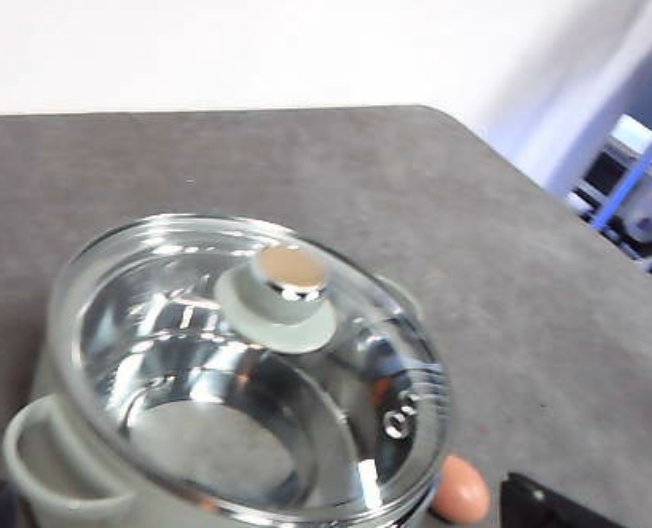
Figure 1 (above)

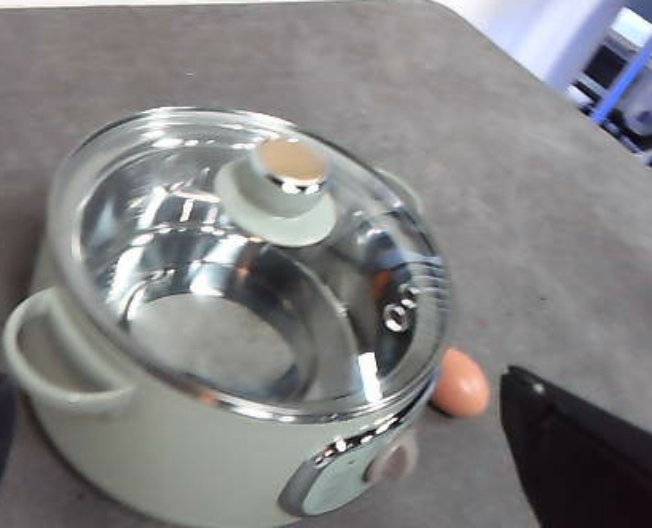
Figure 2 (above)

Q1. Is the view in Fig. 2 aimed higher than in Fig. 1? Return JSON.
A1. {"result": "no"}

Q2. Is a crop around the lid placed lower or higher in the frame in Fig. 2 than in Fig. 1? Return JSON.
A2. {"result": "higher"}

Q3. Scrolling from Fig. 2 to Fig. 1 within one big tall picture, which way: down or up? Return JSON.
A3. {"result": "up"}

